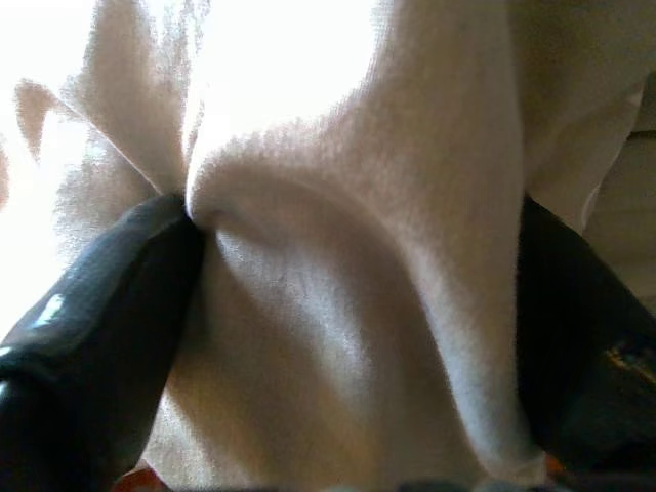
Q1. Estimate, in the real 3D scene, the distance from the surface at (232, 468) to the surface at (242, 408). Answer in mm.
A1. 13

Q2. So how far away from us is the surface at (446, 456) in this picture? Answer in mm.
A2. 73

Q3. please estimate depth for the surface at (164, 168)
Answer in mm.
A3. 85

